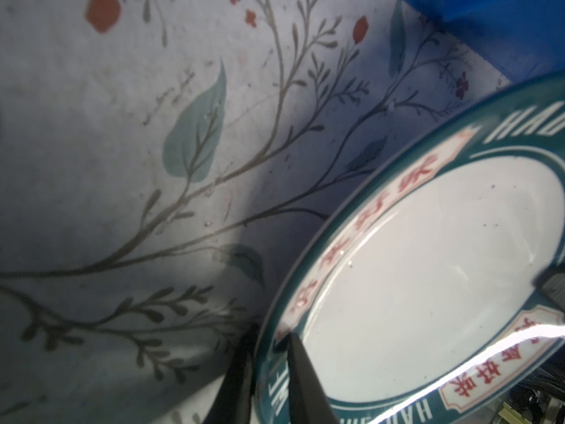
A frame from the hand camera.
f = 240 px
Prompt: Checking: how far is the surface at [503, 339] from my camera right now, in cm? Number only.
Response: 17.2

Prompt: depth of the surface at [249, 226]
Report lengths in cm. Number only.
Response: 8.4

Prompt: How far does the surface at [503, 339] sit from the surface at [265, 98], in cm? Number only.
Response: 21.6

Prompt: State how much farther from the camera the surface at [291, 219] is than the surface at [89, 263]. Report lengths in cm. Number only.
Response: 3.4

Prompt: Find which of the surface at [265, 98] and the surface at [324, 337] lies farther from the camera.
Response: surface at [324, 337]

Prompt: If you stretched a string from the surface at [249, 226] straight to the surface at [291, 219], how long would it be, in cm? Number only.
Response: 1.8

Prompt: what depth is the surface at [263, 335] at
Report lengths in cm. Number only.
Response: 7.9

